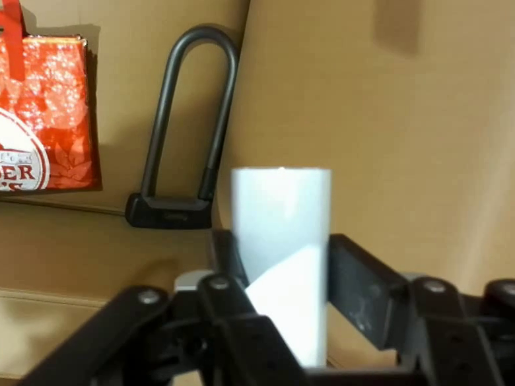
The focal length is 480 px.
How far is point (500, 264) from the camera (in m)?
0.335
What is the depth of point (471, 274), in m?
0.345
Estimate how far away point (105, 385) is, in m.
0.095
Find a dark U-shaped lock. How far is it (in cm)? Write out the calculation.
Pixel: (154, 212)
Edges: (166, 228), (200, 26)
Size in pixels = sqrt((200 - 166)^2 + (228 - 26)^2) = 205 px
Physical size ≈ 28.2 cm
Depth = focal length * physical size / size in pixels = 480 * 28.2 / 205 = 66.0 cm
